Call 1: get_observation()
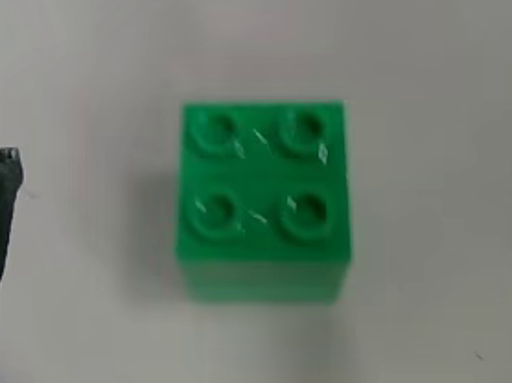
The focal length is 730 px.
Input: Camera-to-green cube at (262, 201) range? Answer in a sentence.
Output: It's about 5.3 in away.
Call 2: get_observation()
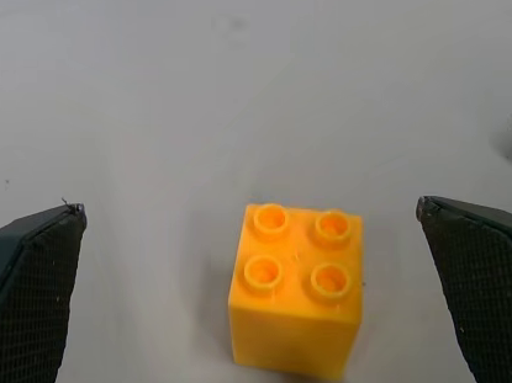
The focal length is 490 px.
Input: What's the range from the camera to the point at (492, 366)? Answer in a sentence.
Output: Its depth is about 3.1 in.
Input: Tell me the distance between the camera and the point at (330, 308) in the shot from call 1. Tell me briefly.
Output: Estimated at 6.1 in.
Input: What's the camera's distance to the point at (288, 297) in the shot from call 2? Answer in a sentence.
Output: That's 4.7 in.
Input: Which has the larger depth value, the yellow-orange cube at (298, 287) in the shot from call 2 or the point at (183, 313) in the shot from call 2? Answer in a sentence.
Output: The point at (183, 313) in the shot from call 2 is farther.
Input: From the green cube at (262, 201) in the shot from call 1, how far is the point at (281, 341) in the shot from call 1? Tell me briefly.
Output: Just about 1.4 in.
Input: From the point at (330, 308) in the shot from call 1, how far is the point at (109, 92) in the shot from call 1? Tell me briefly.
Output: Straight line: 2.9 in.
